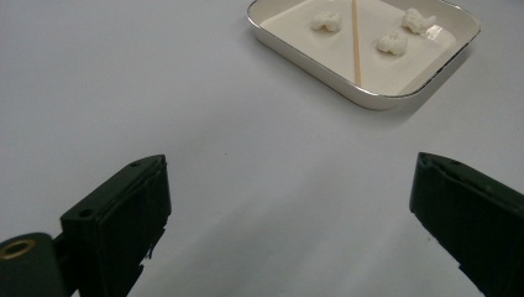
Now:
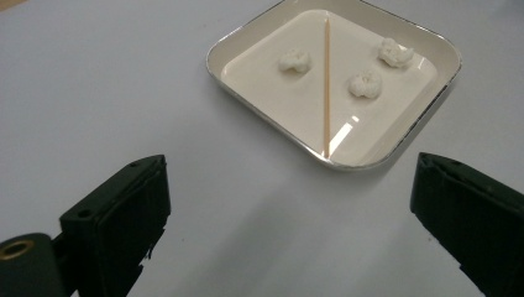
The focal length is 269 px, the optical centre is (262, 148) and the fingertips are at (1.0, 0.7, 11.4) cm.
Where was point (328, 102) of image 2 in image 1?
[358, 56]
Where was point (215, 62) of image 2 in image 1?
[255, 14]
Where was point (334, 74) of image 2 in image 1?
[362, 35]
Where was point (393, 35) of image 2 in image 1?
[415, 7]
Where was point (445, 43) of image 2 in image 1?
[463, 13]
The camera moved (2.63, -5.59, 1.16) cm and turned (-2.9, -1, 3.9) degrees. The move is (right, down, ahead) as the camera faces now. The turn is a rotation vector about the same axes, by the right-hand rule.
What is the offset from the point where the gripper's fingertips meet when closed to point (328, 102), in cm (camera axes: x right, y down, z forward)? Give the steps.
Match in image 1: (358, 56)
Lens distortion: small
Without the rotation = (358, 56) rotated by (2.9, 1, -3.9) degrees = (358, 33)
Parallax in y = 33 − 102 = -69 px
Pixels from centre = 33 − 148 = -115 px
Depth = (focal length × move down − pixels from centre × move ahead) ÷ parallax = (269 × (-5.59) − (-115) × 1.16) ÷ (-69) = (-1503.71 − (-133.4)) ÷ (-69) = -1370.31 ÷ (-69) = 19.9 cm
Right of the camera = (x − centre x) × depth ÷ focal length = (328 − 262) × 19.9 ÷ 269 = 4.9 cm
Down from the camera = (y − centre y) × depth ÷ focal length = (102 − 148) × 19.9 ÷ 269 = -3.4 cm
Offset = (right, down, depth) − fingertips = (4.9, -3.4, 19.9) − (1.0, 0.7, 11.4) = (3.9, -4.1, 8.5) cm
Between the fingers? no
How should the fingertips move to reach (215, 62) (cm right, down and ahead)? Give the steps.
Match in image 1: (255, 14)
Lens distortion: small
Without the rotation = (255, 14) rotated by (2.9, 1, -3.9) degrees = (250, -3)
Parallax in y = -3 − 62 = -65 px
Pixels from centre = -3 − 148 = -151 px
Depth = (focal length × move down − pixels from centre × move ahead) ÷ parallax = (269 × (-5.59) − (-151) × 1.16) ÷ (-65) = (-1503.71 − (-175.16)) ÷ (-65) = -1328.55 ÷ (-65) = 20.4 cm
Right of the camera = (x − centre x) × depth ÷ focal length = (215 − 262) × 20.4 ÷ 269 = -3.6 cm
Down from the camera = (y − centre y) × depth ÷ focal length = (62 − 148) × 20.4 ÷ 269 = -6.5 cm
Offset = (right, down, depth) − fingertips = (-3.6, -6.5, 20.4) − (1.0, 0.7, 11.4) = (-4.6, -7.2, 9.0) cm
Between the fingers? no
